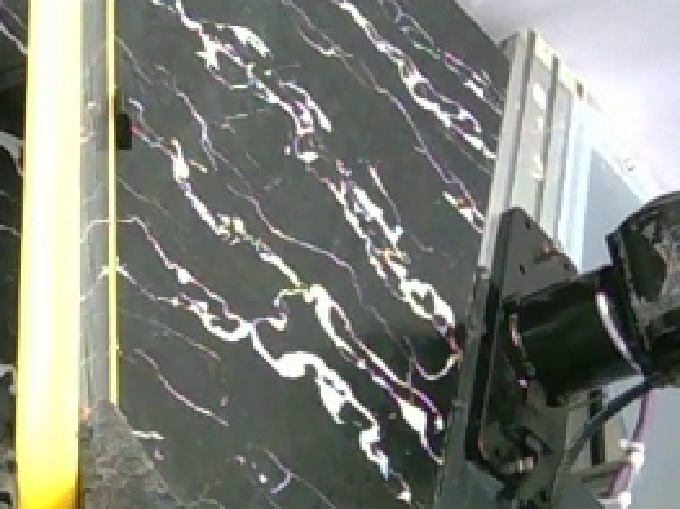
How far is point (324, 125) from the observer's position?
62.6 cm

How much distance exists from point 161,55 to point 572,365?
0.941 feet

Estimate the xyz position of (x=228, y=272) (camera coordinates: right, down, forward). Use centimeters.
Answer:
(-5.2, 0.8, 51.6)

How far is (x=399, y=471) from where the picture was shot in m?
0.55

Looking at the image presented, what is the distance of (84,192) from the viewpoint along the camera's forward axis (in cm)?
13.4

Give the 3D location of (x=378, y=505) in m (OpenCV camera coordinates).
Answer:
(0.016, 0.116, 0.533)

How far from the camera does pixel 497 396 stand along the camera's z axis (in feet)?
2.09

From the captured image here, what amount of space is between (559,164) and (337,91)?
235 mm

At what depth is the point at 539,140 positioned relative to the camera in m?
0.82

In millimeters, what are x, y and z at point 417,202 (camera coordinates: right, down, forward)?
(40, -29, 670)

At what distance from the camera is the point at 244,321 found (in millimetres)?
510

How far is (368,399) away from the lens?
0.56 meters

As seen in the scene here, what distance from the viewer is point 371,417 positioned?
555mm

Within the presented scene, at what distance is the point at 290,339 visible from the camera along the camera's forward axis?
531 millimetres
